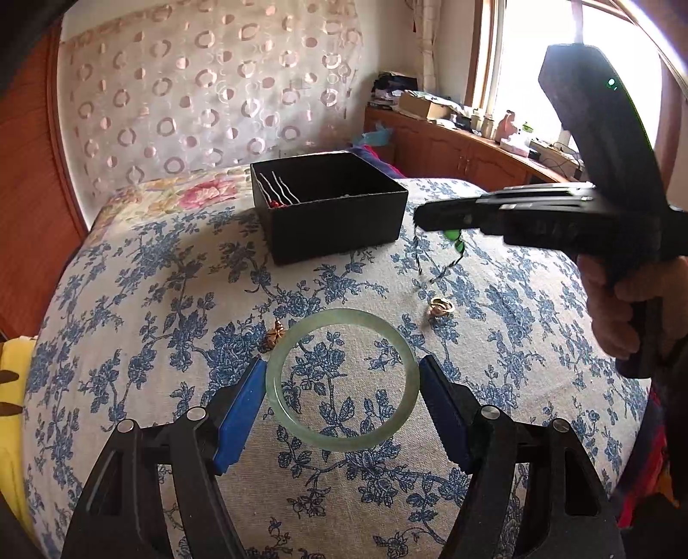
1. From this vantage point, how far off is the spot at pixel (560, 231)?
7.7 cm.
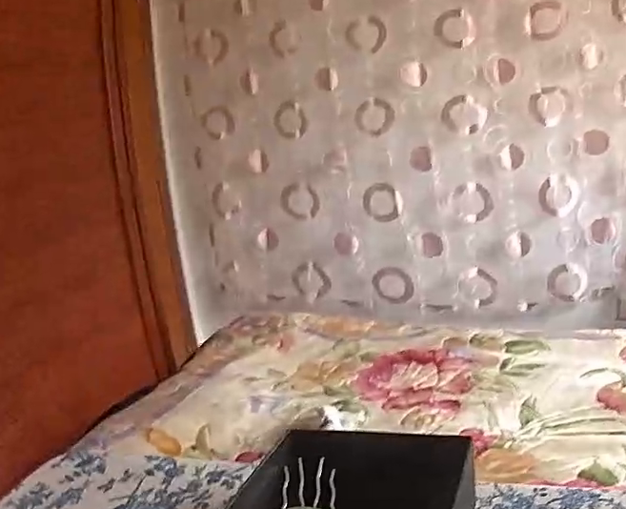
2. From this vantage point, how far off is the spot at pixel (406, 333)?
146.8 cm.
